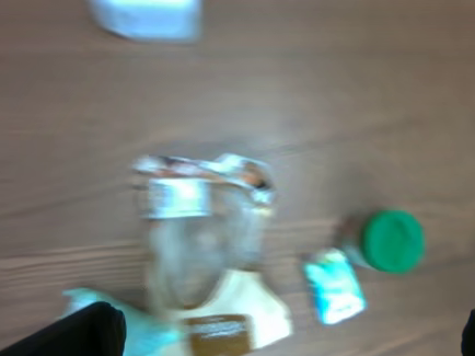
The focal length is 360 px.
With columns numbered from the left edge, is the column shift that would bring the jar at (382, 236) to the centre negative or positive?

negative

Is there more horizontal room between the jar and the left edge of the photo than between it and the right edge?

yes

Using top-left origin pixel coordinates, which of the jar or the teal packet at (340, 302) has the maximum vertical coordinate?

the teal packet

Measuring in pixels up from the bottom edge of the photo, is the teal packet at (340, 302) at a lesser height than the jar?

yes

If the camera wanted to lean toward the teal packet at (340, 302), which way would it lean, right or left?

right

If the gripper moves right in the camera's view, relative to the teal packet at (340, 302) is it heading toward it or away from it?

toward it

